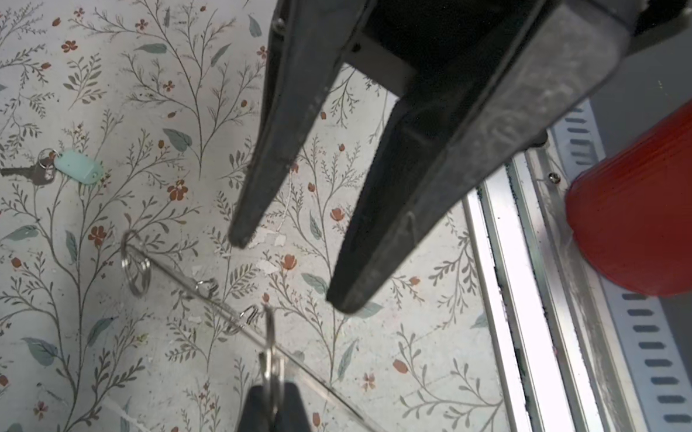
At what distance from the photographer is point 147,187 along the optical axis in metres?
0.326

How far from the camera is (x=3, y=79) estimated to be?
0.338 m

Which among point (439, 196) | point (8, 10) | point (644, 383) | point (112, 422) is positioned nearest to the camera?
point (439, 196)

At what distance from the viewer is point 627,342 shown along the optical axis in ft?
1.137

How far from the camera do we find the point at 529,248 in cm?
36.5

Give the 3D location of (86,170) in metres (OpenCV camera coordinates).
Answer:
(-0.238, -0.038, 0.322)

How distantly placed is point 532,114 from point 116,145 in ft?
1.164

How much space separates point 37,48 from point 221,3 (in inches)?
8.05

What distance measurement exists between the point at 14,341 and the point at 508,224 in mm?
409

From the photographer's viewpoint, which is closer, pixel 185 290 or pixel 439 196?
pixel 439 196

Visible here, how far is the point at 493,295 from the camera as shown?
344 millimetres

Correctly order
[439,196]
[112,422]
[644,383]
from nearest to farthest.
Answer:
1. [439,196]
2. [112,422]
3. [644,383]

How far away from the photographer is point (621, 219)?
1.066ft

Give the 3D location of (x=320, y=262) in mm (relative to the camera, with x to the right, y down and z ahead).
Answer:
(-24, 35, 330)

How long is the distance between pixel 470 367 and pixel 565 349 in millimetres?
74

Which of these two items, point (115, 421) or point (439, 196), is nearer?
point (439, 196)

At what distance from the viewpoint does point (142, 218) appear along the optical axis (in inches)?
12.47

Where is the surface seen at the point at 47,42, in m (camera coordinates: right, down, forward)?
(-0.320, -0.174, 0.359)

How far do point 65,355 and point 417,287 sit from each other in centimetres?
27.8

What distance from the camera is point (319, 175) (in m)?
0.355

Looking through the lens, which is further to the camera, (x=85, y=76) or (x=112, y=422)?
(x=85, y=76)

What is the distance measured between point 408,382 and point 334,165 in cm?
17.1

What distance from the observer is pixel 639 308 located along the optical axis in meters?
0.357
